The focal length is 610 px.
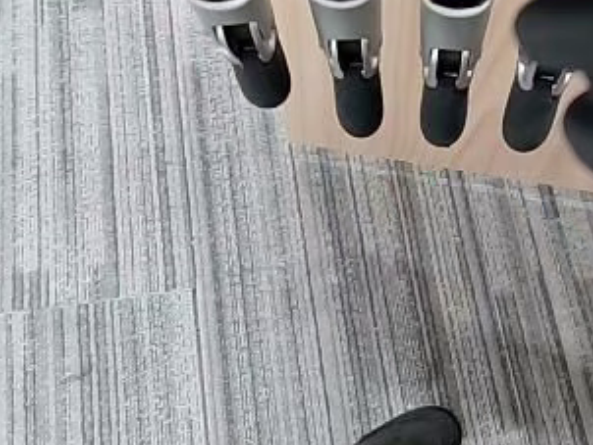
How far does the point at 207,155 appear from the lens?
660mm

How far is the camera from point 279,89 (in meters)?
0.186

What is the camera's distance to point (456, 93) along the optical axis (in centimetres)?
16.8

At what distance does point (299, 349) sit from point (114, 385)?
167mm

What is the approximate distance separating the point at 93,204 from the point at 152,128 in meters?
0.098

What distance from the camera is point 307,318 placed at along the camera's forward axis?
23.24 inches

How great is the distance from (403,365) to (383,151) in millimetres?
208

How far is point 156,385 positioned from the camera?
0.577 metres

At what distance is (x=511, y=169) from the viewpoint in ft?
1.887

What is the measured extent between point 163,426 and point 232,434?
61 millimetres

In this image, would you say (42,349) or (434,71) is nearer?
(434,71)

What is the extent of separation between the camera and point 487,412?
1.789 ft

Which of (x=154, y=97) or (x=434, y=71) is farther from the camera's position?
(x=154, y=97)

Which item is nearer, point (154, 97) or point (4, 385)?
point (4, 385)

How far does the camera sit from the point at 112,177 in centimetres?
65.7

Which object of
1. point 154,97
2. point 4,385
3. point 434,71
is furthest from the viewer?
point 154,97

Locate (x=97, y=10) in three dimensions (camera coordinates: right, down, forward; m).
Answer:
(-0.207, -0.224, 0.732)

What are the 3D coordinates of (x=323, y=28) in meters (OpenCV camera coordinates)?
(0.007, -0.048, 0.159)

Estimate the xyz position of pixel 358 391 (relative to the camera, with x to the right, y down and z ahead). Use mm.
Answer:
(57, 158, 561)

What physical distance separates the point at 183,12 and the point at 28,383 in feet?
1.361

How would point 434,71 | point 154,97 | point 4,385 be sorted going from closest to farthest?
point 434,71 → point 4,385 → point 154,97

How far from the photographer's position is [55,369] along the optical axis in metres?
0.588

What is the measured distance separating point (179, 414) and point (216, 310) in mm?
100
